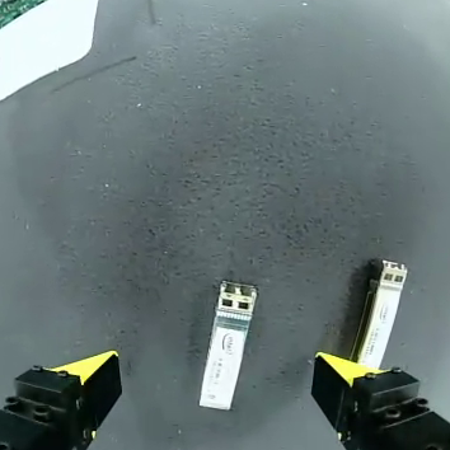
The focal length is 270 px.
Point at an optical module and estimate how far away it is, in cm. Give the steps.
Position in the image: (228, 345)
Edge pixels: (209, 342), (243, 349)
Size in pixels = sqrt((243 - 209)^2 + (349 - 342)^2) = 35 px
Actual size: about 1.4 cm
Depth = focal length * actual size / size in pixels = 270 * 1.4 / 35 = 10.8 cm
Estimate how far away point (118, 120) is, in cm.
10.9
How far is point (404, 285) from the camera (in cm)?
10.8
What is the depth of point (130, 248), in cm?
11.2
